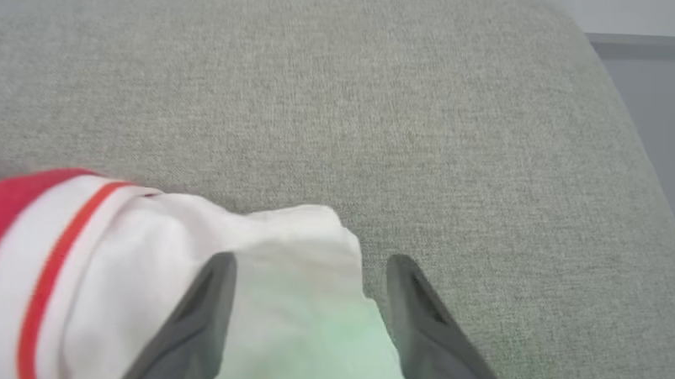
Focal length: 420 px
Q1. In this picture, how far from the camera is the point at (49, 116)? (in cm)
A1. Somewhere near 21.8 centimeters.

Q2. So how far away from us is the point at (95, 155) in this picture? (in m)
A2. The point at (95, 155) sits about 0.208 meters away.

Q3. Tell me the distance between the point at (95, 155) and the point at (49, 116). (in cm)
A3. Around 4.2 centimeters.

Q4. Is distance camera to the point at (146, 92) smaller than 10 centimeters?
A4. no

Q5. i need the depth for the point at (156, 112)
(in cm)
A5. 22.2 centimeters from the camera.

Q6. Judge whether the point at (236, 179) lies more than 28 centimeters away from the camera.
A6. no

